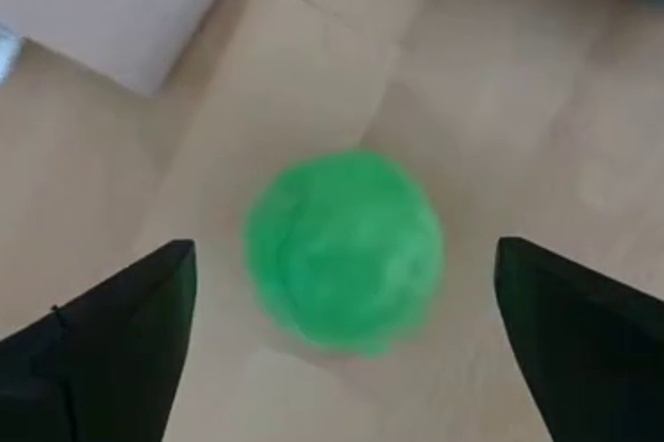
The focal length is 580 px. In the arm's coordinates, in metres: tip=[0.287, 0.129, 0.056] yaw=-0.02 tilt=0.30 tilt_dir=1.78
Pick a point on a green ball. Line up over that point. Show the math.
Green ball: at (343, 253)
Going straight down, the gripper lands at: (341, 248)
Gap right in the image ≈ 0.001 m
Gap up in the image ≈ -0.002 m
Image right, in the arm's axes = (cos(yaw), sin(yaw)) = (cos(-0.02), sin(-0.02)) = (1.000, -0.020)
Image up, in the arm's axes = (-sin(yaw), cos(yaw)) = (0.020, 1.000)
Move = gap right × image right + gap up × image up = 0.001 × (1.000, -0.020) + (-0.002) × (0.020, 1.000) = (0.001, -0.002) m
New position = tip + move = (0.287, 0.129) + (0.001, -0.002) = (0.288, 0.127) m
Length of the move = √(0.001² + (-0.002)²) = 0.002 m
Already lined up (within 0.02 m)? 0.002 < 0.02, so yes
